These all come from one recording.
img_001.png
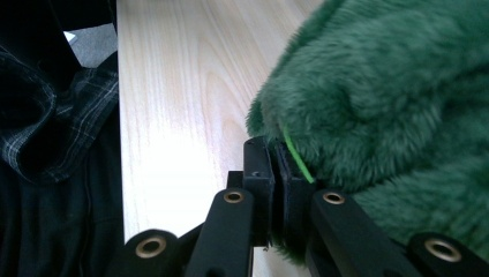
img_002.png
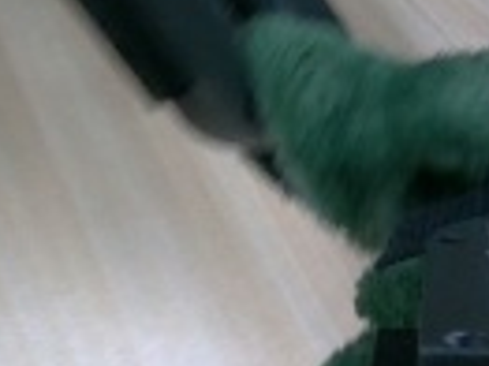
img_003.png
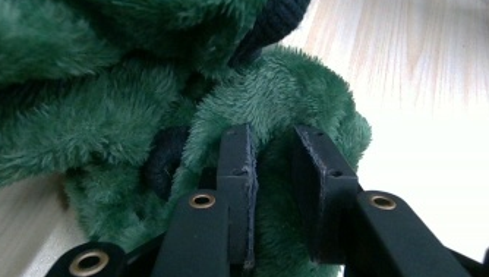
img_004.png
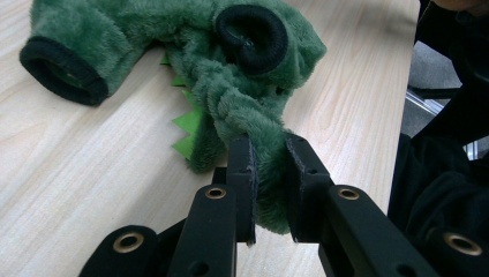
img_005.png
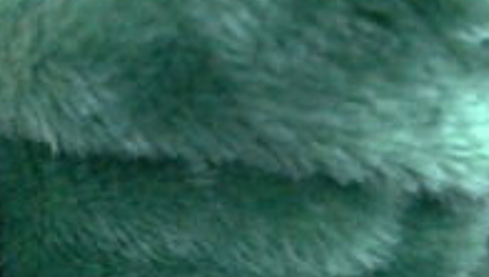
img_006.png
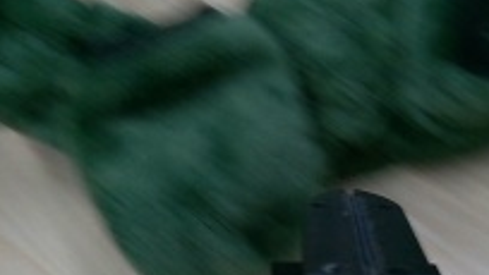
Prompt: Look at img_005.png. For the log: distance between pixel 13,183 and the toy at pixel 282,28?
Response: 45 mm.

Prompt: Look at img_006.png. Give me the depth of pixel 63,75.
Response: 185 mm.

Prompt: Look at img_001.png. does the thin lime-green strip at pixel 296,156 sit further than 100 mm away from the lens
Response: Nope.

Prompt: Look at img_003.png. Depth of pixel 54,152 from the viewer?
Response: 98 mm.

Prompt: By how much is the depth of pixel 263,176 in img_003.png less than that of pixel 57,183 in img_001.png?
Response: 121 mm.

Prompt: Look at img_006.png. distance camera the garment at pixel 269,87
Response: 167 mm.

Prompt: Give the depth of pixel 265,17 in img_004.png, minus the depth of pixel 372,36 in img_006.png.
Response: -28 mm.

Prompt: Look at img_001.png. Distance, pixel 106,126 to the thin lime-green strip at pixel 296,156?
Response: 219 mm.

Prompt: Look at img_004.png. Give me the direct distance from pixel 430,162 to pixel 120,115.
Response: 379 mm.

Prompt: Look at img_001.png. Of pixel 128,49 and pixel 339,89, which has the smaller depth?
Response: Pixel 339,89.

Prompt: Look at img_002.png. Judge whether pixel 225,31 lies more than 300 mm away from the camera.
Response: Nope.

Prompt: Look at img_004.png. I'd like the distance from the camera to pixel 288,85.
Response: 166 mm.

